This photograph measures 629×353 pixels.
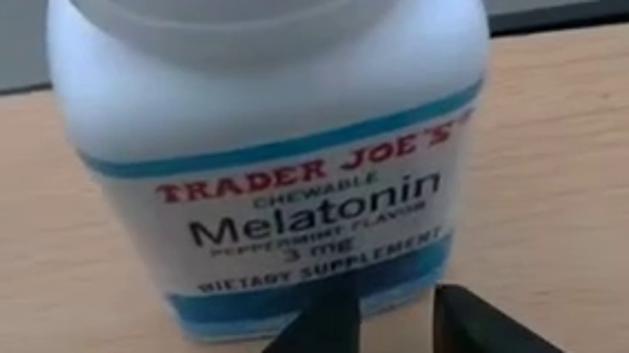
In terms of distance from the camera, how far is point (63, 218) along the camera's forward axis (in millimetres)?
134

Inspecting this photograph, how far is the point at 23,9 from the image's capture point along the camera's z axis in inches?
57.91

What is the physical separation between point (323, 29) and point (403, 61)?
1.0 centimetres

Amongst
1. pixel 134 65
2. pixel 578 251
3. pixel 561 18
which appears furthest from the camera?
pixel 561 18

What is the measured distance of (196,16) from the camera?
2.47 inches

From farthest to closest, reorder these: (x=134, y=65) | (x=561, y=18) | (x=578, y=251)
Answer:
(x=561, y=18), (x=578, y=251), (x=134, y=65)

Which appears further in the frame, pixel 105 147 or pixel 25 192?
pixel 25 192

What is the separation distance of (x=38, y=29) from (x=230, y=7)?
150.0 centimetres

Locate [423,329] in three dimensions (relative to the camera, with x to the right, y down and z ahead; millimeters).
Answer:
(18, 25, 117)

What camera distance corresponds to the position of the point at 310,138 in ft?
0.247

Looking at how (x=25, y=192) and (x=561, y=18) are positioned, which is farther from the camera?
(x=561, y=18)

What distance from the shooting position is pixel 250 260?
95mm

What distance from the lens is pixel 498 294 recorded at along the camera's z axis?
0.396 ft

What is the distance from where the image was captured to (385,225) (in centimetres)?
9.4

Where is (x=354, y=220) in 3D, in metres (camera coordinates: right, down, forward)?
(0.005, 0.006, 0.091)

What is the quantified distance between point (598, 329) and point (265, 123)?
7.4 centimetres

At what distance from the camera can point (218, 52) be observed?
6.6cm

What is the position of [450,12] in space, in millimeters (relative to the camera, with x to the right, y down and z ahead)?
(14, -17, 74)

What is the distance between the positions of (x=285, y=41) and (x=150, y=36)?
1.2 centimetres

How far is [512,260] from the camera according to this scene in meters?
0.124

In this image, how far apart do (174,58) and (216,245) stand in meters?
0.030

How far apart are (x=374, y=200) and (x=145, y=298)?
0.177 feet

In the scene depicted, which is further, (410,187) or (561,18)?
(561,18)
